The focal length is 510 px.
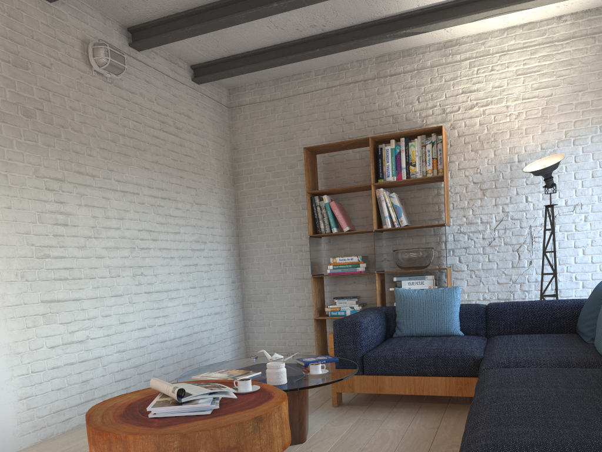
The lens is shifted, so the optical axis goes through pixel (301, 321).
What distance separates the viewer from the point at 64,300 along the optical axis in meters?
3.52

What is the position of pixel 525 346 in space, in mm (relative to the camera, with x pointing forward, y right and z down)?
(3303, 1445, 159)

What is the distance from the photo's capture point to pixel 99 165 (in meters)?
3.85

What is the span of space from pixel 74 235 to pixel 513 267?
12.4 ft

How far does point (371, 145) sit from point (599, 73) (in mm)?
1990

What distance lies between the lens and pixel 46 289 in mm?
3391

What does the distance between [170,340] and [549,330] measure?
10.3 feet

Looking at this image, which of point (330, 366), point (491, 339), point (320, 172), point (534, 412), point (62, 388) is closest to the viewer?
point (534, 412)

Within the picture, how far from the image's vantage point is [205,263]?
5.18 metres

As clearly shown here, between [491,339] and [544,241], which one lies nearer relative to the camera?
[491,339]

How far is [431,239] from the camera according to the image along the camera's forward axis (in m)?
5.05

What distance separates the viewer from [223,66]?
492cm

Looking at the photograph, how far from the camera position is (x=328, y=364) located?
10.4 feet

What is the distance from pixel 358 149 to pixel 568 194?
2009 millimetres

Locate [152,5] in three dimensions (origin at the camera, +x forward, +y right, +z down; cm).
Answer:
(384, -111, -237)

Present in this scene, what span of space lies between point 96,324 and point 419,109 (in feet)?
11.7

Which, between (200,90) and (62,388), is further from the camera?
(200,90)

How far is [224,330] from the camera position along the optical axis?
5489 millimetres

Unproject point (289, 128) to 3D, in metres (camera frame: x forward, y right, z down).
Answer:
(5.46, -0.12, -2.05)

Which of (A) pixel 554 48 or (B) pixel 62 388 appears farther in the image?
(A) pixel 554 48

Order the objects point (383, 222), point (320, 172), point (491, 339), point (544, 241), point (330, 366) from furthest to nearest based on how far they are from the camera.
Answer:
1. point (320, 172)
2. point (383, 222)
3. point (544, 241)
4. point (491, 339)
5. point (330, 366)

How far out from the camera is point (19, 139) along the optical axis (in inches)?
127

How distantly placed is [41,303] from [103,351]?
640 millimetres
